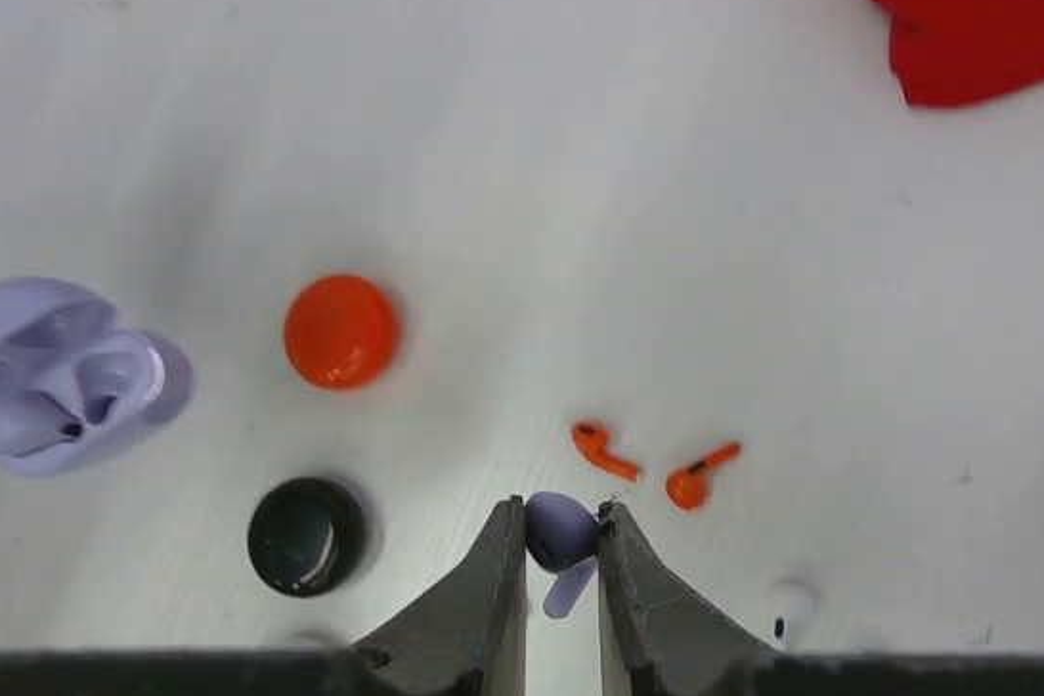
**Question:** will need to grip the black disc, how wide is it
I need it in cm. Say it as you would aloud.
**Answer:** five centimetres

